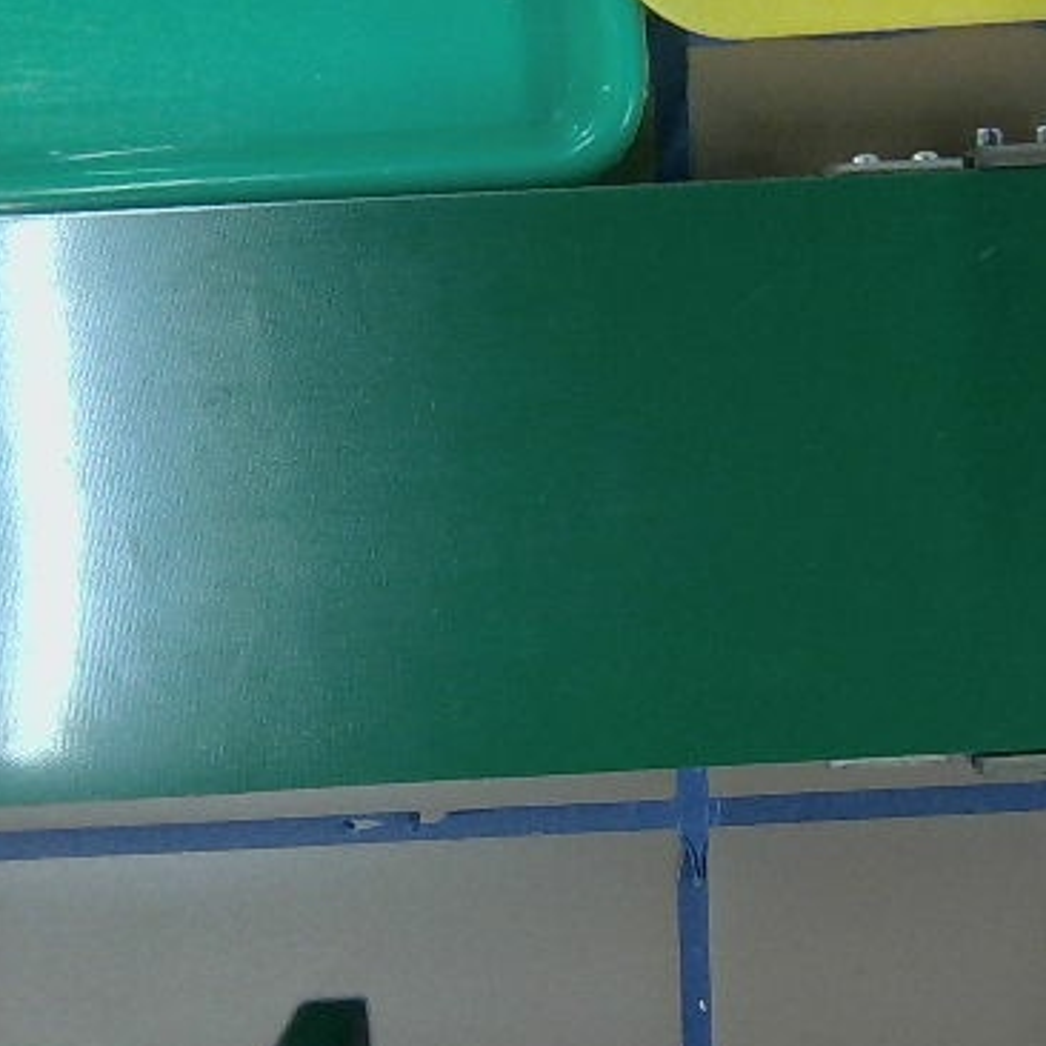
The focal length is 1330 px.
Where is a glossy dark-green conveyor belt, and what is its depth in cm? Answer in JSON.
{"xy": [144, 504], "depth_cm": 33.3}
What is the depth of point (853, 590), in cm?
34.1
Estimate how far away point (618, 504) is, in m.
0.336
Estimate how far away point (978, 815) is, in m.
0.431
